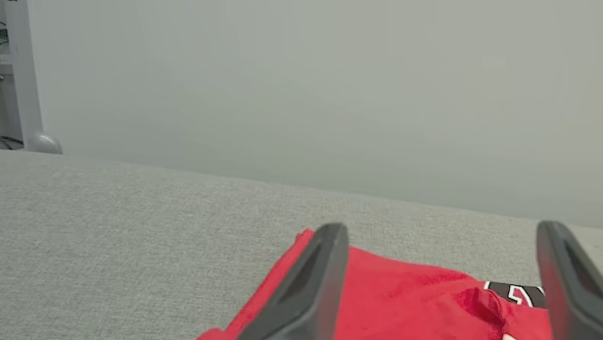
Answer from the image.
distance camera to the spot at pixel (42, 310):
0.299 metres
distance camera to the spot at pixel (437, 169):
0.687 metres
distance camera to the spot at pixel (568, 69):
0.587 metres
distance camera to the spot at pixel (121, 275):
0.330 metres
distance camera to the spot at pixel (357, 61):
0.639 metres
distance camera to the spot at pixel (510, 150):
0.653 metres
